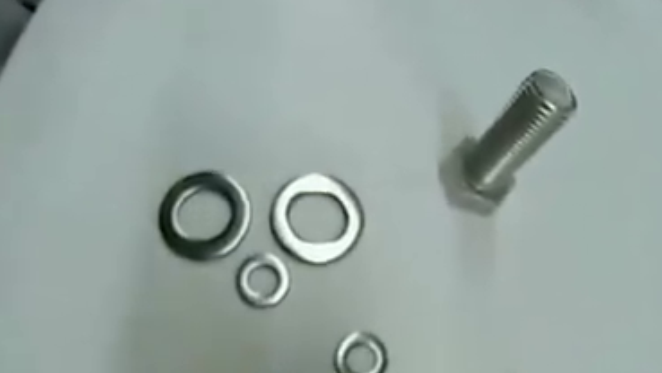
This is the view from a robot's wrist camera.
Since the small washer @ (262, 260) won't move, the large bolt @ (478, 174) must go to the left in the image to meet it.
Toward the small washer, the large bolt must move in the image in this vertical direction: down.
